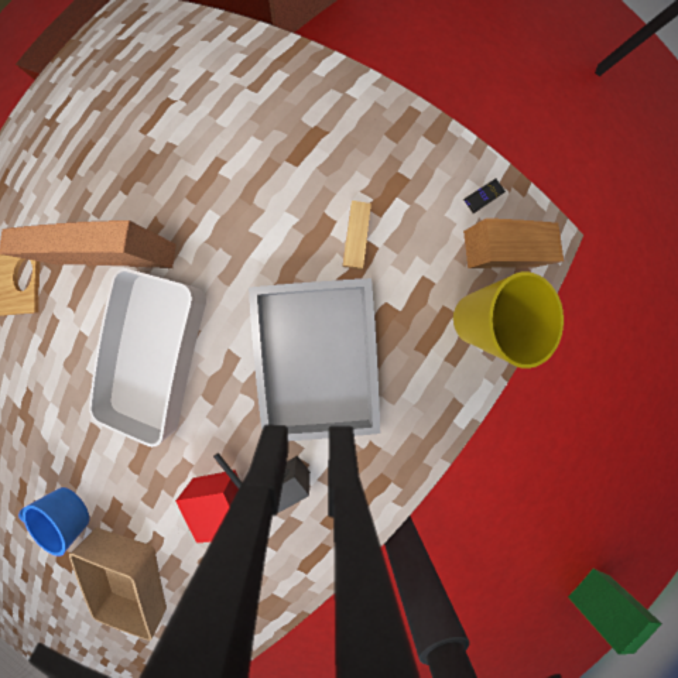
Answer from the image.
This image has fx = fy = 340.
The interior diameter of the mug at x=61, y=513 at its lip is 7 centimetres.
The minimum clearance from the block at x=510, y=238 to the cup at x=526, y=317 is 2 centimetres.
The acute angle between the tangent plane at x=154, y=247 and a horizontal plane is 90°.
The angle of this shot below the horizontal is 85°.
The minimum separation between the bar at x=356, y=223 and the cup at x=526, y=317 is 11 centimetres.
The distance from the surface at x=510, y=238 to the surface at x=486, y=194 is 8 centimetres.
